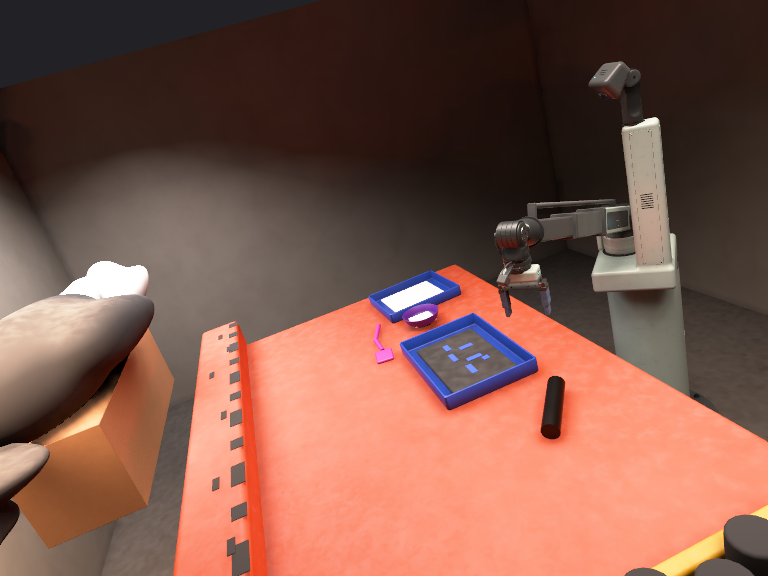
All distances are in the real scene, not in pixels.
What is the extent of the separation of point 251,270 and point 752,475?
10.685ft

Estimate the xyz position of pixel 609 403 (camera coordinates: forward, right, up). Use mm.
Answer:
(1433, 628, -322)

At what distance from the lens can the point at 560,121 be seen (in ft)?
12.987

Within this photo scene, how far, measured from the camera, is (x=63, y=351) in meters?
1.519

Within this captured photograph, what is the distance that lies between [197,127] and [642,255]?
9.341 ft

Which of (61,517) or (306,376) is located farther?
(306,376)

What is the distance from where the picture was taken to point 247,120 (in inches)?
137.83

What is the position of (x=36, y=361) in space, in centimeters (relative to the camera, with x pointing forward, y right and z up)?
(146.7, -99.0, -20.9)

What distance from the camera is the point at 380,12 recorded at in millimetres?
3550

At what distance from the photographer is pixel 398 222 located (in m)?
4.007

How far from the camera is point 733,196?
2777 mm

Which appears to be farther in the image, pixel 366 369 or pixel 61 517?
pixel 366 369

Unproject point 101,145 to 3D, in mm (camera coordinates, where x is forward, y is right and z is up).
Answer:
(3299, -1811, 913)

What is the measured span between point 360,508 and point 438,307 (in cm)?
114.5

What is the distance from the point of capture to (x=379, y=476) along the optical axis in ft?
4.686

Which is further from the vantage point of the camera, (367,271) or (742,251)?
(367,271)

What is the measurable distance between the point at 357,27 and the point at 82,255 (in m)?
2.418

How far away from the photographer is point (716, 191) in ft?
9.406

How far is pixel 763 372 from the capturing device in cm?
245.3

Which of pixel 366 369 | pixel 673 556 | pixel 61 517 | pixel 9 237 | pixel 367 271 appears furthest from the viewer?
pixel 367 271

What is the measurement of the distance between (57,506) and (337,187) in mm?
2738

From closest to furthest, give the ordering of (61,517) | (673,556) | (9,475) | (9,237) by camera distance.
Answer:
1. (673,556)
2. (9,475)
3. (61,517)
4. (9,237)

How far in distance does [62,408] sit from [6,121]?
251.5 cm
